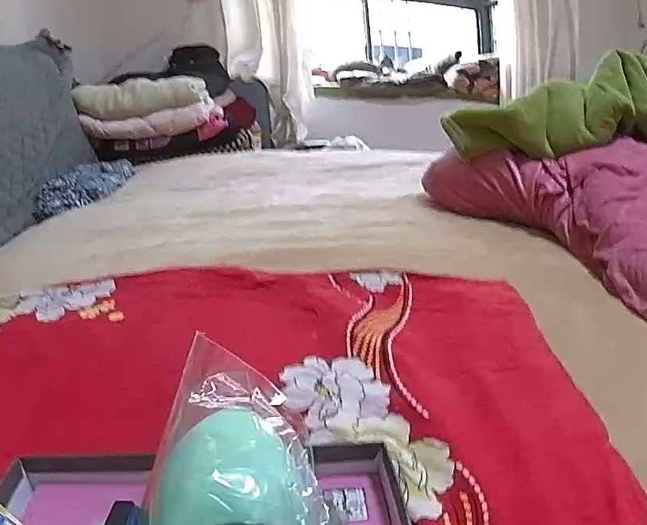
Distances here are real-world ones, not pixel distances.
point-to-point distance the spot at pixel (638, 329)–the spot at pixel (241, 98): 2178 mm
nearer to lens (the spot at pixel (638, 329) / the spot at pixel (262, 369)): the spot at pixel (262, 369)
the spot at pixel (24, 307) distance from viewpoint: 586 mm
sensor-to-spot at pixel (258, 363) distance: 473 mm
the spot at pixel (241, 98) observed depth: 2383 mm
